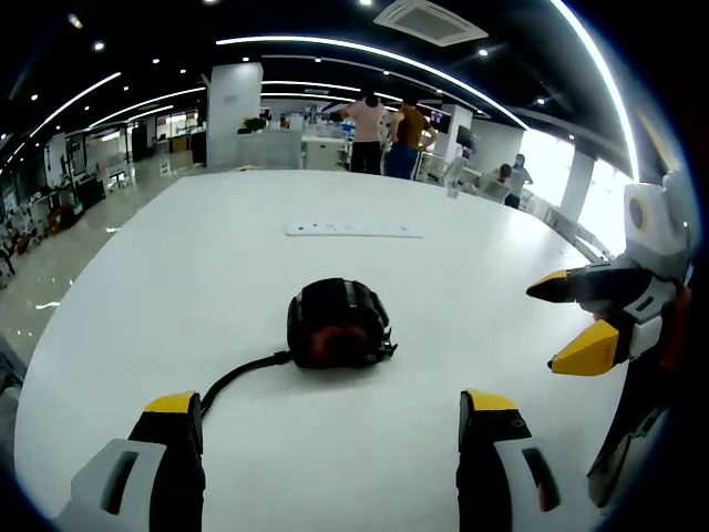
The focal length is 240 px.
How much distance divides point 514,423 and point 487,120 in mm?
7401

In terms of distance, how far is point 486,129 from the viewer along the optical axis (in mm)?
4447

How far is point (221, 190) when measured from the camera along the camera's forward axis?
23.75 inches

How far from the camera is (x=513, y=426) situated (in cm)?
5.9

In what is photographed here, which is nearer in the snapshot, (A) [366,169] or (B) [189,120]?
(A) [366,169]

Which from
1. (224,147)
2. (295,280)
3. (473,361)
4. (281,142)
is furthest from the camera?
(281,142)

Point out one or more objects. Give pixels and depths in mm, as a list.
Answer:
- black strap (238, 371): 197 mm
- tape measure (337, 324): 179 mm

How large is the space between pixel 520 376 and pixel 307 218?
1.572ft

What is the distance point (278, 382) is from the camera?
0.20 metres

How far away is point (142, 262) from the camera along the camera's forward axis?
0.991 feet

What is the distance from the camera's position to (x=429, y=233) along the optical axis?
0.52 metres

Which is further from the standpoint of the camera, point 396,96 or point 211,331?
point 396,96

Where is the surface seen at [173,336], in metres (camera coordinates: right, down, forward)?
(-0.191, 0.062, 0.213)

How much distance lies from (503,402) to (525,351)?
0.27 metres

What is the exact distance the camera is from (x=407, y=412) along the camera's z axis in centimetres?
18.8

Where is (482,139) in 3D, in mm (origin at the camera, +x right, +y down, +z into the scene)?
(3805, -3831, 4611)

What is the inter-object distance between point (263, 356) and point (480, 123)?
24.514 ft

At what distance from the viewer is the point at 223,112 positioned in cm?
344.4
